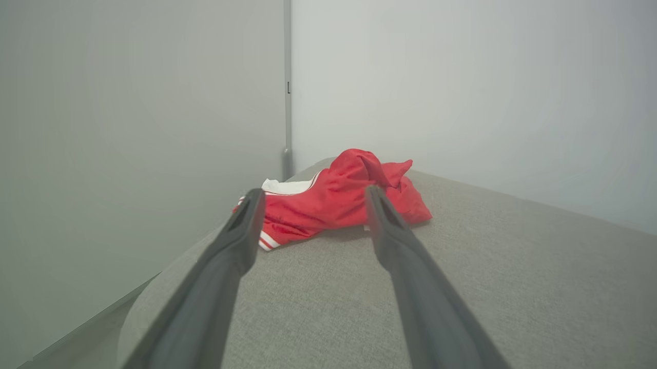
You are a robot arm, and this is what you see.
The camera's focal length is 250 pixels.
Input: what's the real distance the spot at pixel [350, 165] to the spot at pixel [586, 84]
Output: My estimate is 22.6 in.
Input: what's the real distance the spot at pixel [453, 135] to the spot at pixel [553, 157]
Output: My estimate is 8.8 in.
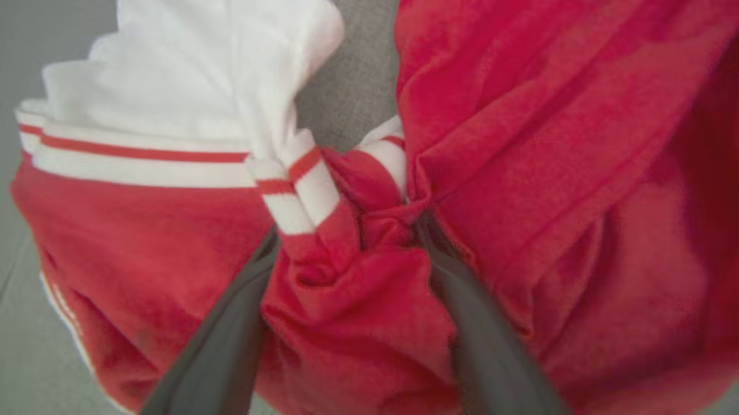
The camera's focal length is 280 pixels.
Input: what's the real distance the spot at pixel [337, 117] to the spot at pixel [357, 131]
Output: My estimate is 0.4 in.
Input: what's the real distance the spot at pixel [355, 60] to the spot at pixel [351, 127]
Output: My estimate is 1.1 in.
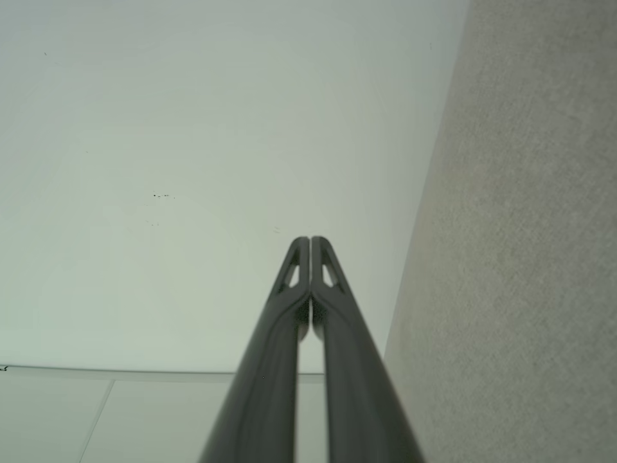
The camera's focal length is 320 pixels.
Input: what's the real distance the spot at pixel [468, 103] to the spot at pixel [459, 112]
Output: My estimate is 0.7 in.
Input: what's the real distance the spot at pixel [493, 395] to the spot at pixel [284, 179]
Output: My estimate is 20.3 in.
